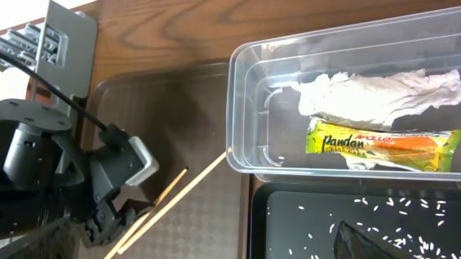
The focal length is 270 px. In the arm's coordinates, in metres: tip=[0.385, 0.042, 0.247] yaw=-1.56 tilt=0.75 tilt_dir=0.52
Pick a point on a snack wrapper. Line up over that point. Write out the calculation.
Snack wrapper: at (383, 143)
Spot straight below the gripper: (286, 214)
Gap right in the picture: about 0.105 m
Gap up in the picture: about 0.075 m
Picture right, in the arm's axes = (cos(yaw), sin(yaw)) = (cos(-1.56), sin(-1.56)) = (0.011, -1.000)
Picture up, in the arm's axes = (-sin(yaw), cos(yaw)) = (1.000, 0.011)
Move = gap right * picture right + gap up * picture up = 0.105 * (0.011, -1.000) + 0.075 * (1.000, 0.011) = (0.076, -0.104) m
Target = tip + move = (0.385, 0.042) + (0.076, -0.104) = (0.461, -0.062) m
Distance to move = sqrt(0.076^2 + (-0.104)^2) = 0.129 m
Lined up before the move (within 0.02 m)? 0.129 >= 0.02, so no
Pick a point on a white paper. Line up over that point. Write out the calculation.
White paper: at (366, 90)
Spot straight below the gripper: (286, 214)
Gap right in the picture: about 0.094 m
Gap up in the picture: about 0.131 m
Picture right, in the arm's axes = (cos(yaw), sin(yaw)) = (cos(-1.56), sin(-1.56)) = (0.011, -1.000)
Picture up, in the arm's axes = (-sin(yaw), cos(yaw)) = (1.000, 0.011)
Move = gap right * picture right + gap up * picture up = 0.094 * (0.011, -1.000) + 0.131 * (1.000, 0.011) = (0.132, -0.093) m
Target = tip + move = (0.385, 0.042) + (0.132, -0.093) = (0.517, -0.051) m
Distance to move = sqrt(0.132^2 + (-0.093)^2) = 0.161 m
Lined up before the move (within 0.02 m)? 0.161 >= 0.02, so no
